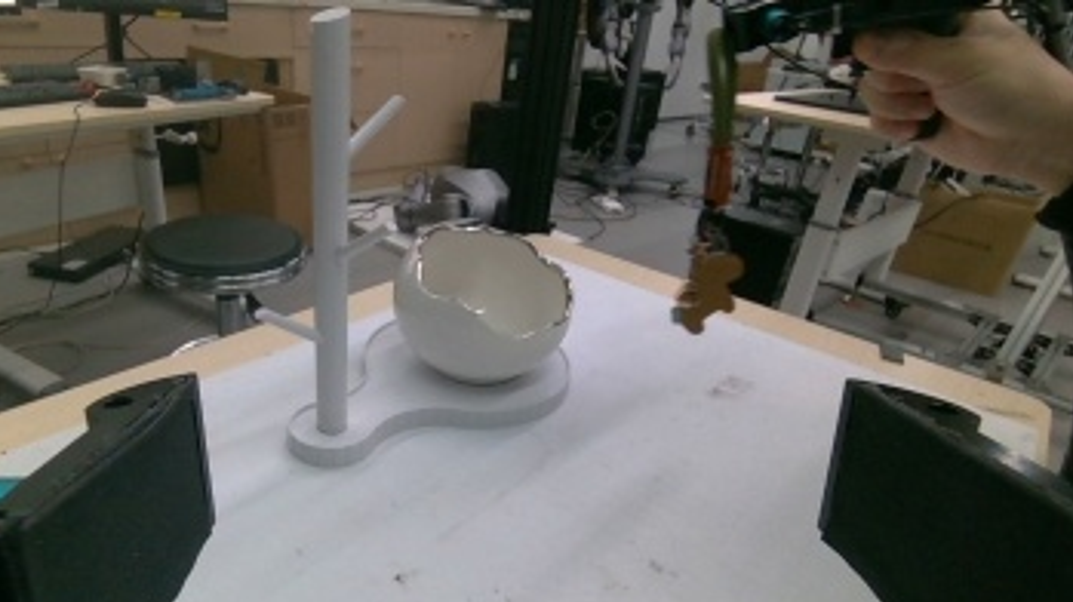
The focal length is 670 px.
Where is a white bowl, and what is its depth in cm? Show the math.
Location: (484, 293)
Endpoints: (395, 305), (570, 305)
Size in the image = 570 - 395 = 175 px
Real size ~ 13.4 cm
Distance = focal length * real size / size in the image = 670 * 13.4 / 175 = 51.3 cm
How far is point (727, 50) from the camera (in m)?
0.39
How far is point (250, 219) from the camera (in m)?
1.44
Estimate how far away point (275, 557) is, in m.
0.37
